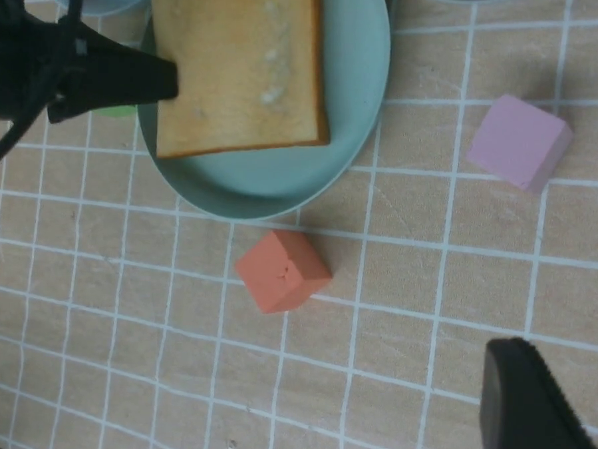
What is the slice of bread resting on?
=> A teal plate
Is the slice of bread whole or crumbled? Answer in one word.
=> Whole
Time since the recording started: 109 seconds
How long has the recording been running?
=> 109 seconds
Which object, the surface at (116,416) or the orange-red cube at (282,270), has more distance to the camera?
=> surface at (116,416)
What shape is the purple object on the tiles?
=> The purple object is shaped like a cube.
